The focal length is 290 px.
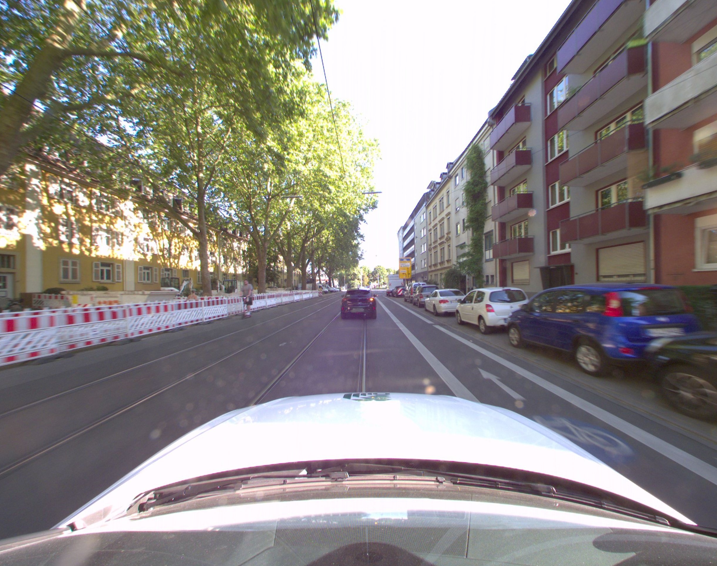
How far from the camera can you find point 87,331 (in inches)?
356

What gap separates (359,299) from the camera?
12.8 meters

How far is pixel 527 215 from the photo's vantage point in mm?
18990

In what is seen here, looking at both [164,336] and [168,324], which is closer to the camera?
[164,336]

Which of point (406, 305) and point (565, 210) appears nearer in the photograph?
point (565, 210)

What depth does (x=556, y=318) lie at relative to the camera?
5.52 metres

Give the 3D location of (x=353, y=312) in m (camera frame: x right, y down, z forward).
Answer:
(-0.17, 1.32, 12.77)

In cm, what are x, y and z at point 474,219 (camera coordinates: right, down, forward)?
(1047, -555, 2541)

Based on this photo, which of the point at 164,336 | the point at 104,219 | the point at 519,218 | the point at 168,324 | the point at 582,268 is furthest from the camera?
the point at 104,219

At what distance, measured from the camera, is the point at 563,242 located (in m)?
13.9

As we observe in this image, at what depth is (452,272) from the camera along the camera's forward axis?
92.6 ft

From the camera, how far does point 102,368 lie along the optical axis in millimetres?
5613

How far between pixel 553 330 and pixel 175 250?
125ft

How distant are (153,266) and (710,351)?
37.1m

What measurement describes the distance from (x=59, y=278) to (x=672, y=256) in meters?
34.2

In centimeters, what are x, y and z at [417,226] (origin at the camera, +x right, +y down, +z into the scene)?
(1190, -1116, 5666)

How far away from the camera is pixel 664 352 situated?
3447 millimetres

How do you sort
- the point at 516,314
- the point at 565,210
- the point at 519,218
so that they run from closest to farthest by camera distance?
the point at 516,314
the point at 565,210
the point at 519,218

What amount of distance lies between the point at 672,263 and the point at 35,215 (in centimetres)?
3396

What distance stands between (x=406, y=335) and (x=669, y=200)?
8.88m

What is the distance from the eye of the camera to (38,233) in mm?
19651

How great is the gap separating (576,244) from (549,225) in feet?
9.30

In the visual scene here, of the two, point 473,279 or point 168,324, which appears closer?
point 168,324
